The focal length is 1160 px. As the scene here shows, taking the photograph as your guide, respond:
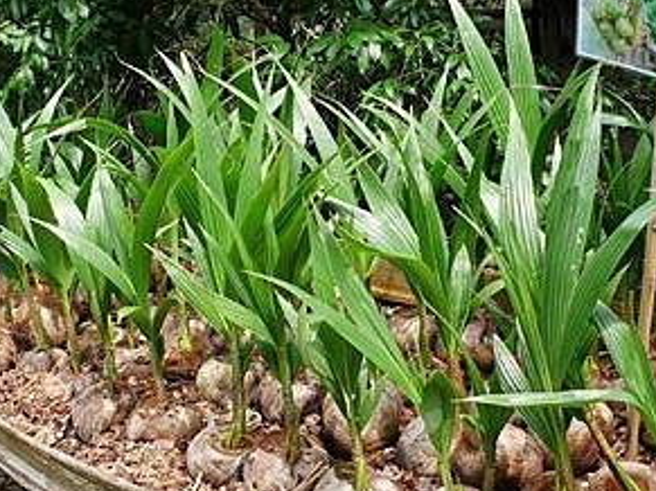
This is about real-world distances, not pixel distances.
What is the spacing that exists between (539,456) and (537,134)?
0.48m

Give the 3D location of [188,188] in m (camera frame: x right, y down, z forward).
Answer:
(-0.22, -0.09, 1.91)

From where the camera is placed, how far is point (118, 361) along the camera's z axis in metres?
2.16

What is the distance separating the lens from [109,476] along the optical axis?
1.77m

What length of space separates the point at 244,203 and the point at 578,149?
0.51 metres

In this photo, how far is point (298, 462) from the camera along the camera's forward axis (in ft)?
5.81

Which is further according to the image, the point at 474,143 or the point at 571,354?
the point at 474,143

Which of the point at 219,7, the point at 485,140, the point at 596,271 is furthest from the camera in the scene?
the point at 219,7

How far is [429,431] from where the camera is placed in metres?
1.48

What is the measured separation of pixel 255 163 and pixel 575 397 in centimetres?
69

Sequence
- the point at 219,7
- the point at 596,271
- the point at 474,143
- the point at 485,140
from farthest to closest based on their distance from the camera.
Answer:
the point at 219,7 > the point at 474,143 > the point at 485,140 > the point at 596,271

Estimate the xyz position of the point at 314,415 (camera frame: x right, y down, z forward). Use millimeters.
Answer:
(-21, 278, 1908)

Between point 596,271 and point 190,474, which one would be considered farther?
point 190,474

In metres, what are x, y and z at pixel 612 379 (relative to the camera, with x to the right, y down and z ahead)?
(0.45, 0.21, 1.79)

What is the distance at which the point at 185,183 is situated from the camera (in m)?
1.91

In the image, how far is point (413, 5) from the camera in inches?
101

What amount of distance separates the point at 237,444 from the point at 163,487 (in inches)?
5.1

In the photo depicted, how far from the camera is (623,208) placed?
176cm

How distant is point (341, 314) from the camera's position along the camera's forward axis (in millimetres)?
1463

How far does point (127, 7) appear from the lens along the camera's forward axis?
2.85 meters

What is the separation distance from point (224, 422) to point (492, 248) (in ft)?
2.49

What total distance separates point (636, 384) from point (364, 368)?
0.58m
